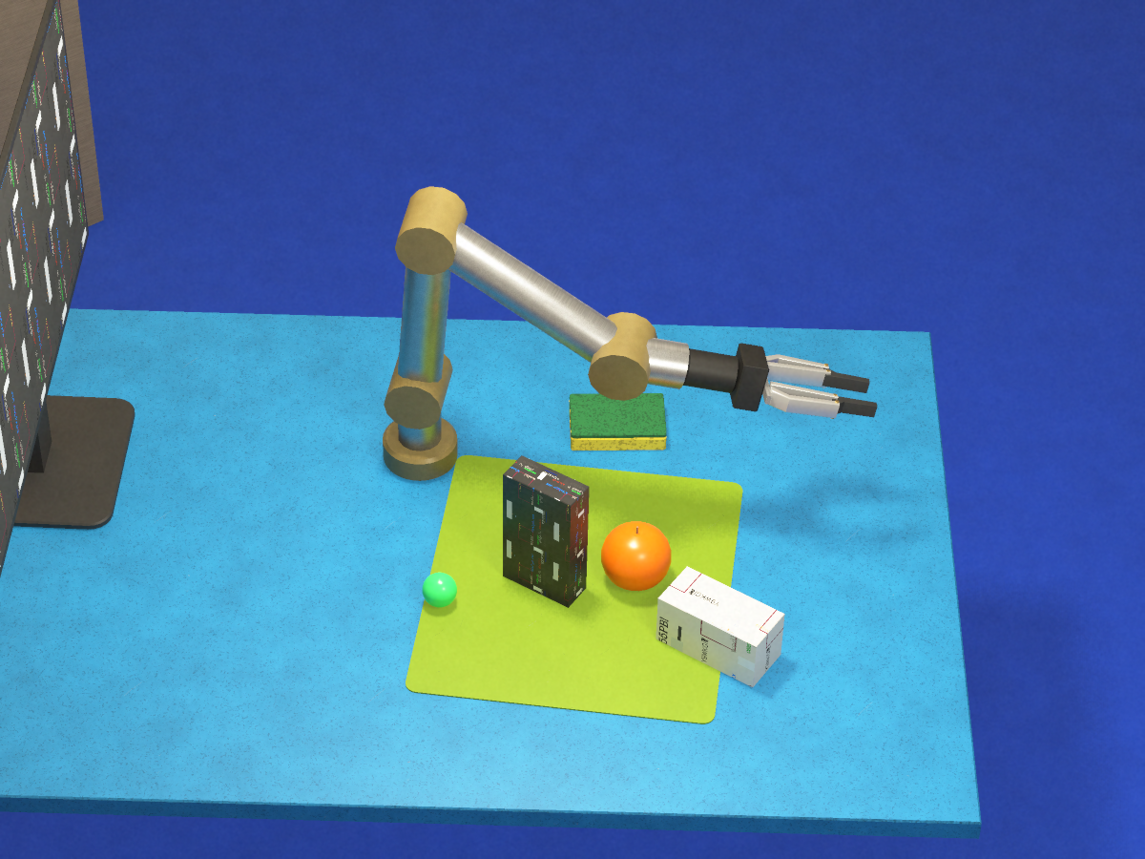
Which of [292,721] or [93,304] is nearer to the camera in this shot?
[292,721]

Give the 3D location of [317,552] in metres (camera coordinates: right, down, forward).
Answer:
(-0.296, 0.142, 3.384)

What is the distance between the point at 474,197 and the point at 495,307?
28.6 centimetres

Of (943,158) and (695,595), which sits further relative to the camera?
(943,158)

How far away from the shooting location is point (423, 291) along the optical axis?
3.286 metres

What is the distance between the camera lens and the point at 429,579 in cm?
330.2

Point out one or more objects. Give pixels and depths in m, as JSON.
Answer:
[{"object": "sponge", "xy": [617, 423], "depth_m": 3.513}]

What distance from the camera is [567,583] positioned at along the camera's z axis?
329.7 cm

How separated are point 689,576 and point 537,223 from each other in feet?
5.473

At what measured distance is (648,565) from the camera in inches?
129.80

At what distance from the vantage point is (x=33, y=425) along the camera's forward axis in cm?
333.9

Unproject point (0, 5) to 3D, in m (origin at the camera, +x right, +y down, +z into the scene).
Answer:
(-0.871, -0.646, 4.440)

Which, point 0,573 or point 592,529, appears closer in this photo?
point 0,573

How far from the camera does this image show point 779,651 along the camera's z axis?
3.266 metres

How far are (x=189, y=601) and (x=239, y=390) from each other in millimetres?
358

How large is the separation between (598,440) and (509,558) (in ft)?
0.793

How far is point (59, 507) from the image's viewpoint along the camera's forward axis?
3.416 m

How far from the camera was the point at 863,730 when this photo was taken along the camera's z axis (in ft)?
10.498
